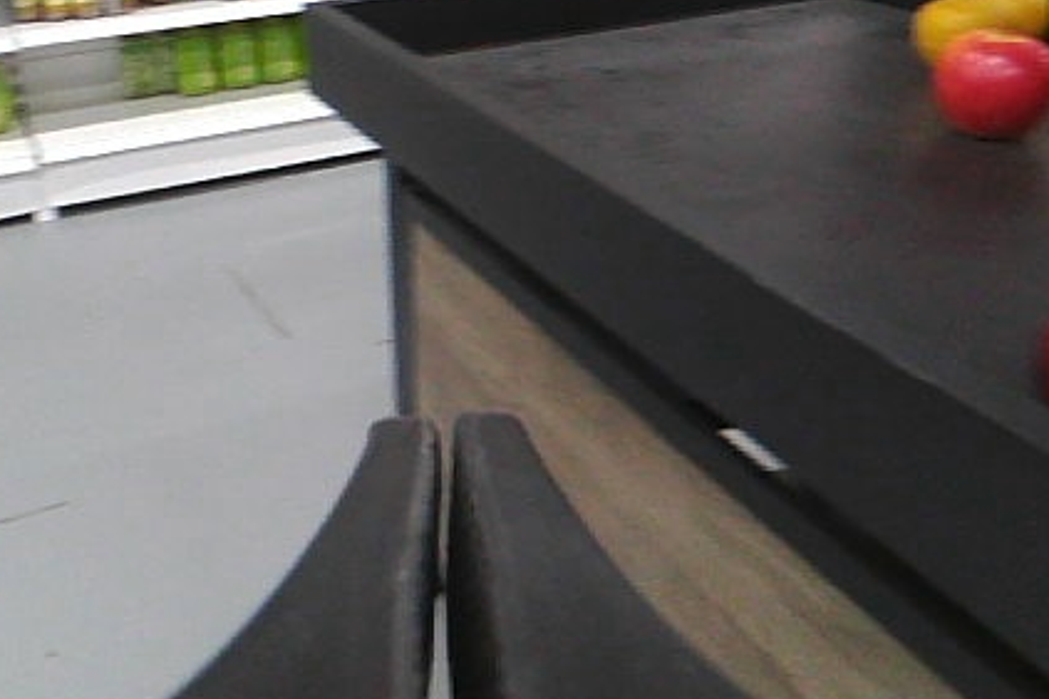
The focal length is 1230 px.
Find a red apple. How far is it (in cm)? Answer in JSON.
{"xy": [995, 78], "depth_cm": 98.4}
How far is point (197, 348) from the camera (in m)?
2.189
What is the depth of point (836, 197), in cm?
91.6
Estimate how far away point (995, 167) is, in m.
0.957
